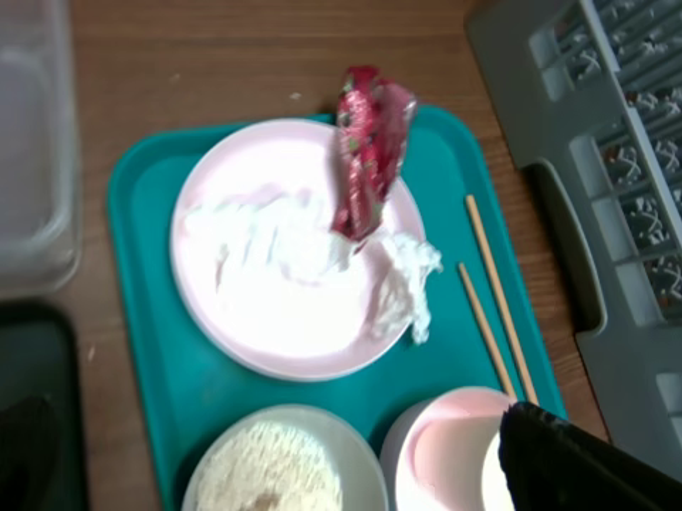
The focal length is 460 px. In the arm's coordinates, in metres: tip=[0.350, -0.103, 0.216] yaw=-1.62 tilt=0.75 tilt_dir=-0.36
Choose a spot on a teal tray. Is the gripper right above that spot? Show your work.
Teal tray: pixel (201, 391)
Where the gripper would land: (189, 388)
Error right in the image ≈ 0.008 m
Error up in the image ≈ -0.002 m
Image right, in the arm's axes = (cos(yaw), sin(yaw)) = (cos(-1.62), sin(-1.62)) = (-0.049, -0.999)
Image up, in the arm's axes = (-sin(yaw), cos(yaw)) = (0.999, -0.049)
Move = error right * image right + error up * image up = 0.008 * (-0.049, -0.999) + (-0.002) * (0.999, -0.049) = (-0.002, -0.008) m
New position = tip + move = (0.350, -0.103) + (-0.002, -0.008) = (0.348, -0.111) m
Length of the move = sqrt((-0.002)^2 + (-0.008)^2) = 0.008 m
Lined up (within 0.02 m)? 0.008 < 0.02, so yes
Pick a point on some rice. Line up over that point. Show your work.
Rice: pixel (270, 470)
Where the gripper would land: (189, 388)
Error right in the image ≈ 0.051 m
Error up in the image ≈ -0.050 m
Image right, in the arm's axes = (cos(yaw), sin(yaw)) = (cos(-1.62), sin(-1.62)) = (-0.049, -0.999)
Image up, in the arm's axes = (-sin(yaw), cos(yaw)) = (0.999, -0.049)
Move = error right * image right + error up * image up = 0.051 * (-0.049, -0.999) + (-0.050) * (0.999, -0.049) = (-0.052, -0.048) m
New position = tip + move = (0.350, -0.103) + (-0.052, -0.048) = (0.298, -0.151) m
Length of the move = sqrt((-0.052)^2 + (-0.048)^2) = 0.071 m
Lined up before moving (within 0.02 m)? 0.071 >= 0.02, so no
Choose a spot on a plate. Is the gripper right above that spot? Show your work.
Plate: pixel (296, 332)
Where the gripper would land: (189, 388)
Error right in the image ≈ 0.071 m
Error up in the image ≈ 0.038 m
Image right, in the arm's axes = (cos(yaw), sin(yaw)) = (cos(-1.62), sin(-1.62)) = (-0.049, -0.999)
Image up, in the arm's axes = (-sin(yaw), cos(yaw)) = (0.999, -0.049)
Move = error right * image right + error up * image up = 0.071 * (-0.049, -0.999) + 0.038 * (0.999, -0.049) = (0.034, -0.073) m
New position = tip + move = (0.350, -0.103) + (0.034, -0.073) = (0.384, -0.176) m
Length of the move = sqrt(0.034^2 + (-0.073)^2) = 0.081 m
Lined up (within 0.02 m)? 0.081 >= 0.02, so no
